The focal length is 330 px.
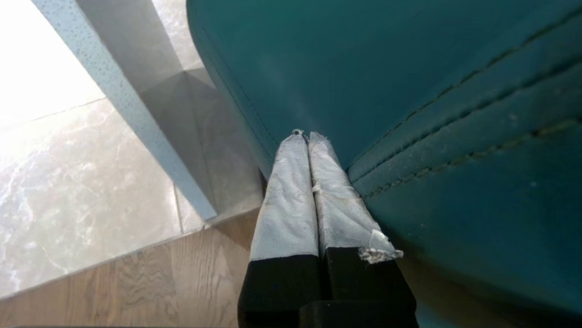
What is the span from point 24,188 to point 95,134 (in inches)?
10.19

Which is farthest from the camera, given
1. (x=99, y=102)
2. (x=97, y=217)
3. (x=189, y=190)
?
(x=99, y=102)

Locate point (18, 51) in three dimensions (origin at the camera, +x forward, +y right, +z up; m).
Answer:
(1.350, -1.181, 0.486)

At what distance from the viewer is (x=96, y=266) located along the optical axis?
81.8 cm

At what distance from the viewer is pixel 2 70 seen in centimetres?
128.5

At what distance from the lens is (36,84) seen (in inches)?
48.18

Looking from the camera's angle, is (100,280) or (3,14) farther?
(3,14)

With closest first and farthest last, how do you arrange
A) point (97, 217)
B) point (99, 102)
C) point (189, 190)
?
point (189, 190) → point (97, 217) → point (99, 102)

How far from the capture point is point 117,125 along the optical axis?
1089mm

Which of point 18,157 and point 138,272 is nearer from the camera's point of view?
point 138,272

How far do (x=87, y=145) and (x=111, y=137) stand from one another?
7.8 cm

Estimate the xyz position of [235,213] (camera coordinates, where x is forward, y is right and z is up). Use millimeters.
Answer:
(893, -153, -136)

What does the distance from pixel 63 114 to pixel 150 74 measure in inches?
30.31

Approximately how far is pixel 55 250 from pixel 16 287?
116 mm

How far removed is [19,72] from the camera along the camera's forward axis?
4.173 ft

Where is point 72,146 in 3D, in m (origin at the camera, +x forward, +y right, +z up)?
(1.042, -0.722, 0.057)

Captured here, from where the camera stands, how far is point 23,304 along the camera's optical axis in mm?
772

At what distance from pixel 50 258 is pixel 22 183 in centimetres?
30.5

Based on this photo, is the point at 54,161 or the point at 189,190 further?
the point at 54,161

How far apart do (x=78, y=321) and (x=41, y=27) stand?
138.8 centimetres

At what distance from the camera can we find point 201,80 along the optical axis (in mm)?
1190

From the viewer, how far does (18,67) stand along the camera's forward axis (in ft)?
4.24

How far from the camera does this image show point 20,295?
0.78 m
